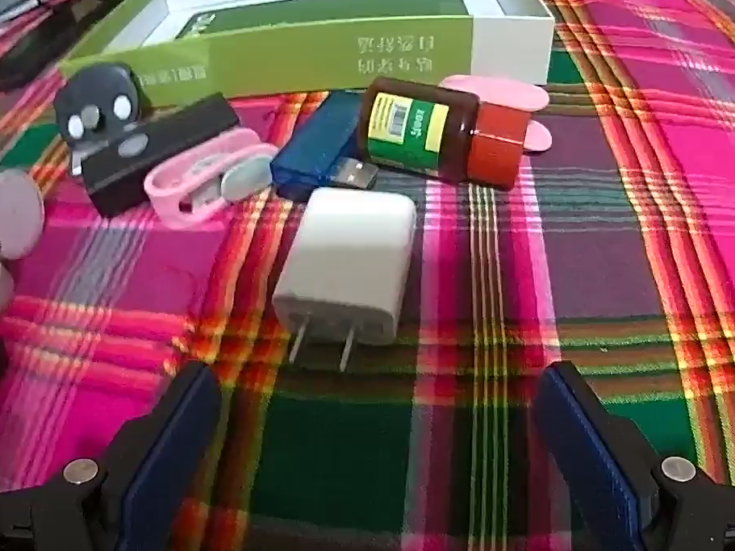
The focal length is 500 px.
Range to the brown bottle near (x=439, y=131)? Roughly 6.1 in.
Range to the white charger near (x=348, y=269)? Roughly 5.1 in.
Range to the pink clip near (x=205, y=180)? Roughly 6.4 in.
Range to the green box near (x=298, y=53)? Roughly 8.1 in.
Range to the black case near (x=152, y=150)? Roughly 6.6 in.
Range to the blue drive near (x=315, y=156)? Roughly 6.6 in.
